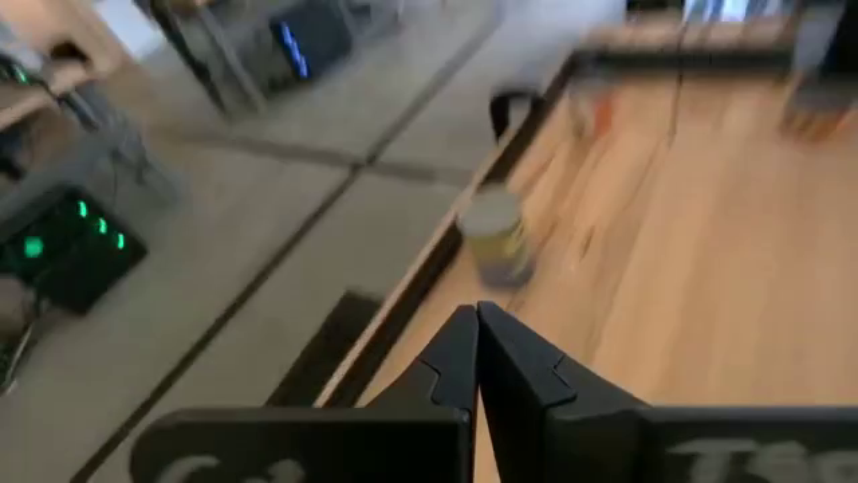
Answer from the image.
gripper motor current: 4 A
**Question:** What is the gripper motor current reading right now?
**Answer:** 4 A

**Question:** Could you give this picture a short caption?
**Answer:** Blurry gripper view over a wooden tabletop

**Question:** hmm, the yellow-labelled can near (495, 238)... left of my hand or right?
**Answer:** Right

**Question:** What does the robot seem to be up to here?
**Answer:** Possibly reaching for something on the table

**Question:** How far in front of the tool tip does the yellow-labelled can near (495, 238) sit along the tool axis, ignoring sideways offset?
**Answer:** Approx. 12.2 in

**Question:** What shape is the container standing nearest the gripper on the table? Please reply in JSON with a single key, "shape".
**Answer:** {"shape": "cylinder"}

